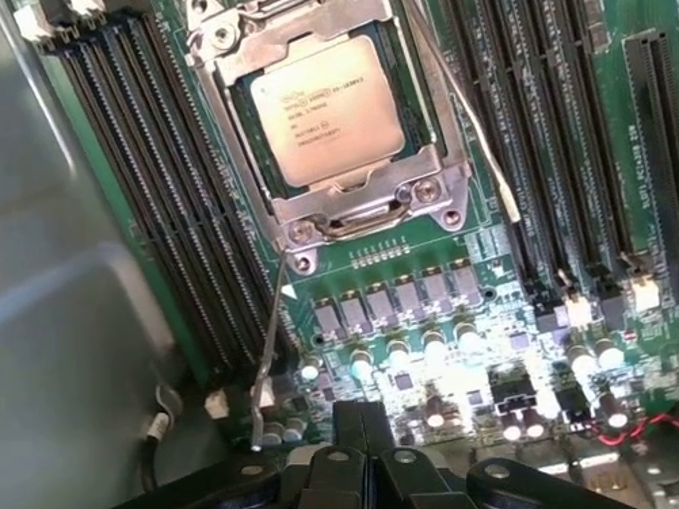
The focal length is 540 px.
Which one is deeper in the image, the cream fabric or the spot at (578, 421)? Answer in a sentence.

I can't see the cream fabric here.

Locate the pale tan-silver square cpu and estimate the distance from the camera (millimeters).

(327, 107), 171 mm

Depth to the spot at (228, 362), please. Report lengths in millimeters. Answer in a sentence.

That's 213 mm.

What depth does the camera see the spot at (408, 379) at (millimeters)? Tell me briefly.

208 mm.

